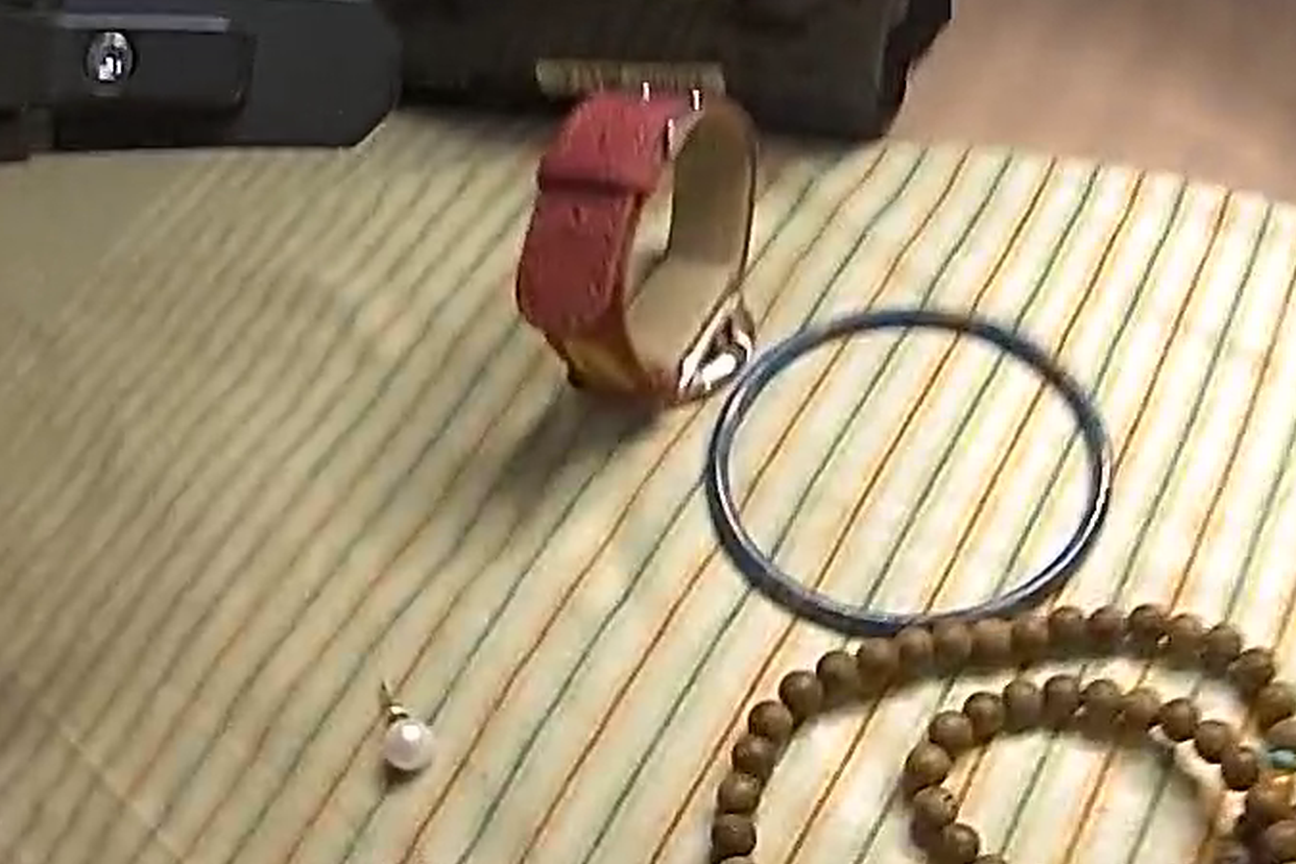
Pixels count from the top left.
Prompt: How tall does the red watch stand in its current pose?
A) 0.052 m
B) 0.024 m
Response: A

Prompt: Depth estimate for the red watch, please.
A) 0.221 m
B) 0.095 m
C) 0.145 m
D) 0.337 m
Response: A

